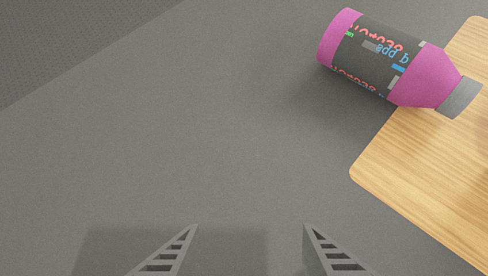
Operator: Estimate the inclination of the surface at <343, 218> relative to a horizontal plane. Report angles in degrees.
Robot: About 0°.
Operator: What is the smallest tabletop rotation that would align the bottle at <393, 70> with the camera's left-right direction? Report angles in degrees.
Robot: About 42°.
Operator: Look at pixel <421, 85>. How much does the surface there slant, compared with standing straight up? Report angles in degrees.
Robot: About 35°.
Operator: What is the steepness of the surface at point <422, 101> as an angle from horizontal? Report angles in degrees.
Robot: About 84°.
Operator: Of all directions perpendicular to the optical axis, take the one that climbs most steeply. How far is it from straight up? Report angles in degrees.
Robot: About 65°.
